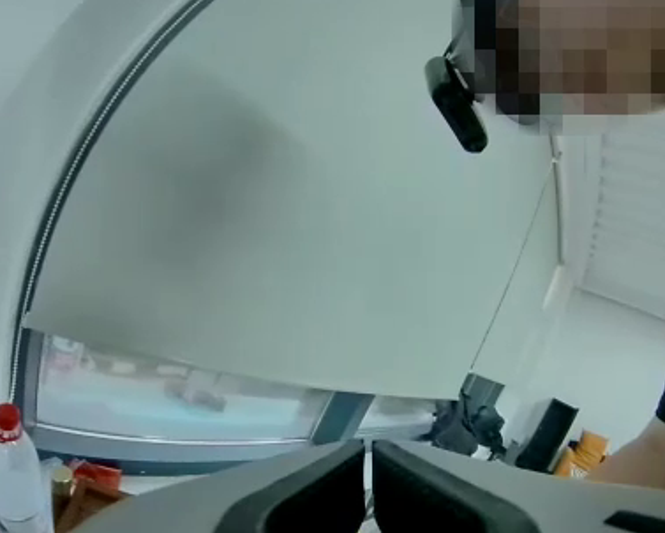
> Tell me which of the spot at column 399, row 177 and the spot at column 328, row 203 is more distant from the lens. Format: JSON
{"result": "spot at column 399, row 177"}
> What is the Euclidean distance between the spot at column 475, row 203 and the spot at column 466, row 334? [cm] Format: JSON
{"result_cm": 61.9}
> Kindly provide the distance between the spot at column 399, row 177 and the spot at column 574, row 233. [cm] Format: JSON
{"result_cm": 281.2}
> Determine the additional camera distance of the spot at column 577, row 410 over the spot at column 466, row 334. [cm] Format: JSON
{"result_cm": 96.7}
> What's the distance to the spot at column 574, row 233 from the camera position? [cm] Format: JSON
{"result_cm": 218.8}
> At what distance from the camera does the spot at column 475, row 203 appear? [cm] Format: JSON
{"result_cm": 93.1}
